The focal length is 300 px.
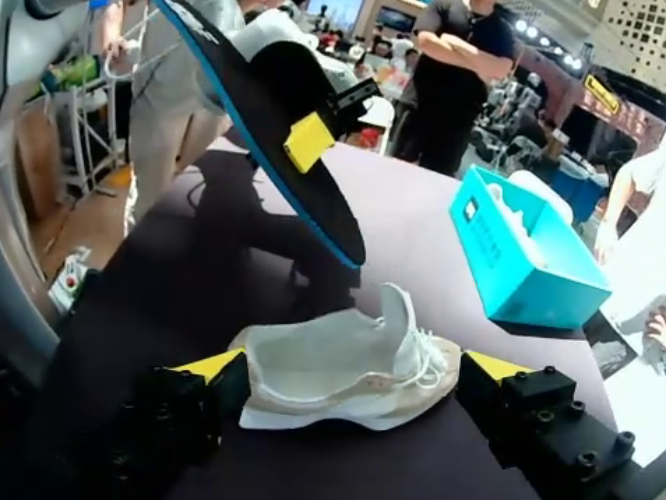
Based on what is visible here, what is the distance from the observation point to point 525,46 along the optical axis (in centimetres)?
358.2

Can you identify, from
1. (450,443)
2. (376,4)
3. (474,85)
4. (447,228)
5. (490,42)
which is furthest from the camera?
(376,4)

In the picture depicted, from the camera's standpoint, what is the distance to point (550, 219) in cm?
66.0

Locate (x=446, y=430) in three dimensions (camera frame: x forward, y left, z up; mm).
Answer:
(303, -140, -232)

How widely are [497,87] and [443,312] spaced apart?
5.400 metres

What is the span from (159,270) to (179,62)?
680 millimetres

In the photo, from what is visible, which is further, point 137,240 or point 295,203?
point 137,240

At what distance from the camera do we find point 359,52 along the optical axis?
3.460 metres

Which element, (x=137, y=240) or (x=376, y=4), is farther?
(x=376, y=4)

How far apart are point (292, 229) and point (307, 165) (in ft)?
1.172

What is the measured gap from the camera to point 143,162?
0.800 m

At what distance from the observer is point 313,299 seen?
0.420 meters

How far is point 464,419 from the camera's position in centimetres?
31.8

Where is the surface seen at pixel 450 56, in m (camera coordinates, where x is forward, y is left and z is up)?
(1.001, -0.494, 0.845)

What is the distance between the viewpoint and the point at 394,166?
0.851 metres

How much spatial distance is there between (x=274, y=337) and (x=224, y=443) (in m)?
0.135

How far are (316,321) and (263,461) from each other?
164mm

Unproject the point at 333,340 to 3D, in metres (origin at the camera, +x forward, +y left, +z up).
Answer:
(0.282, 0.001, -0.089)

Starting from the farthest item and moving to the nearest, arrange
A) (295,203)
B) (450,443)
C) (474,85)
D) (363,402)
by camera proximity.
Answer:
(474,85) > (450,443) > (363,402) > (295,203)

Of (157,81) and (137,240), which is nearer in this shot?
(137,240)

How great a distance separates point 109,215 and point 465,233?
178.6 cm

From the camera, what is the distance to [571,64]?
10.870 feet

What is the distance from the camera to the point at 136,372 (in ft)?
0.876
